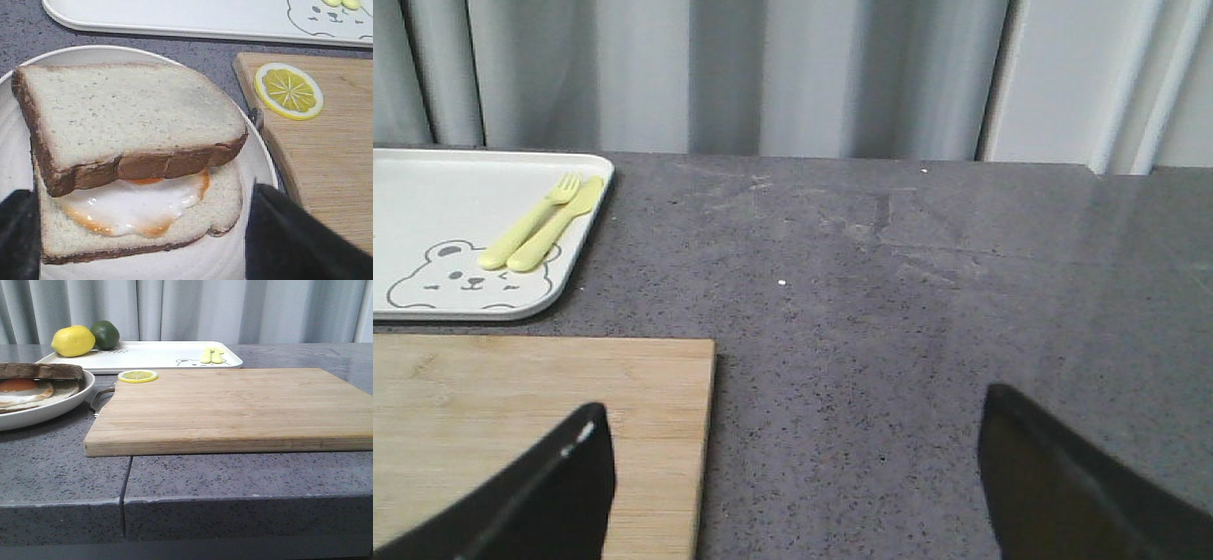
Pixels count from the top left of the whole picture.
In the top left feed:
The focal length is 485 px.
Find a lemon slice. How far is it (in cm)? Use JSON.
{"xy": [288, 91], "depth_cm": 39.3}
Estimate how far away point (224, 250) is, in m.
0.304
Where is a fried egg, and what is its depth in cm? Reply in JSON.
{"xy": [135, 200], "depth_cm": 28.9}
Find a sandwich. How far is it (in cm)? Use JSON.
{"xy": [131, 152], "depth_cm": 27.0}
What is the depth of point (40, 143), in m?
0.269
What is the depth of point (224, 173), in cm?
32.4
